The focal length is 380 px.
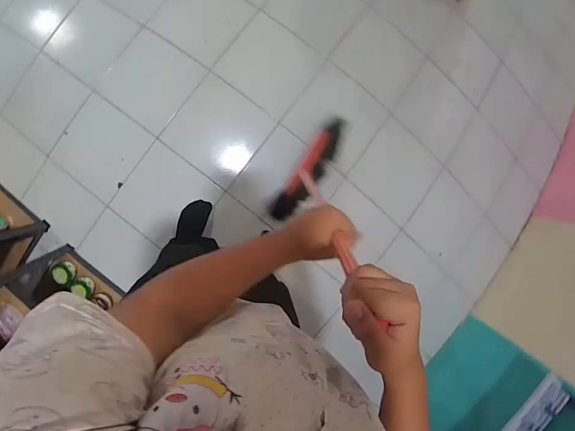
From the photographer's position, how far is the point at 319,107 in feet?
4.157

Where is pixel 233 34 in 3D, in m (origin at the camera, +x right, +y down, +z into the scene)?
(-0.161, -0.626, 1.185)

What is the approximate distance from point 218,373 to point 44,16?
4.820ft

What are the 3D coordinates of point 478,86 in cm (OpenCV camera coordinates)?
(81.2, -49.6, 133.2)

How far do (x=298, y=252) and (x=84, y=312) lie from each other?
0.313 metres

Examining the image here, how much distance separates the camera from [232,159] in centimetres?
123.2

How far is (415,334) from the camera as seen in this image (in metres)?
0.313

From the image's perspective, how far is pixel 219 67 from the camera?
1.200 metres

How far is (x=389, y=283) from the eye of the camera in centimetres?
31.4

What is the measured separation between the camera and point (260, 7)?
1191 millimetres

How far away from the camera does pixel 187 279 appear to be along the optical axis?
0.368m

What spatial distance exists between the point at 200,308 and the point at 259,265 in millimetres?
102

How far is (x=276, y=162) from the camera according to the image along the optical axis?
1.255 m

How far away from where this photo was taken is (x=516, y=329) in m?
1.648

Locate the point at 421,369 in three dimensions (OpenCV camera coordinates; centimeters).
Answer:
(13.7, 14.6, 32.8)
